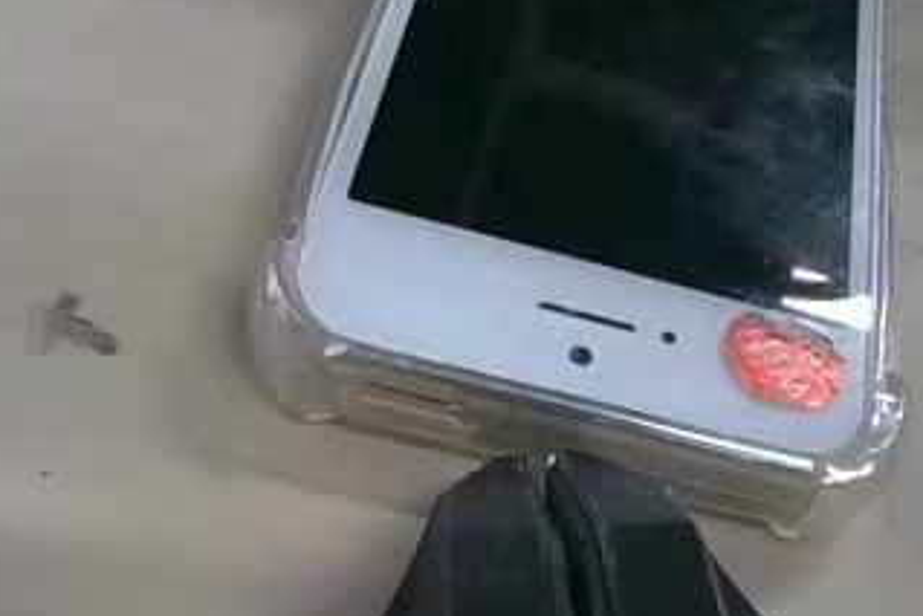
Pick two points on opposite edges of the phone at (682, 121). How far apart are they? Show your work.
Real size ≈ 5.6 cm
Edge pixels: (363, 44), (884, 170)
Size in pixels = √((884 - 363)² + (170 - 44)²) = 536 px
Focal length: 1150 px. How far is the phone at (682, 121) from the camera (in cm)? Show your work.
Depth = focal length × real size / size in pixels = 1150 × 5.6 / 536 = 12.0 cm
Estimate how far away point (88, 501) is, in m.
0.094
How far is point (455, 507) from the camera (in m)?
0.093
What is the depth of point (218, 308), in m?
0.107
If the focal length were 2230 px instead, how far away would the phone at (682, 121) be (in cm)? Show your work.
Depth = focal length × real size / size in pixels = 2230 × 5.6 / 536 = 23.3 cm
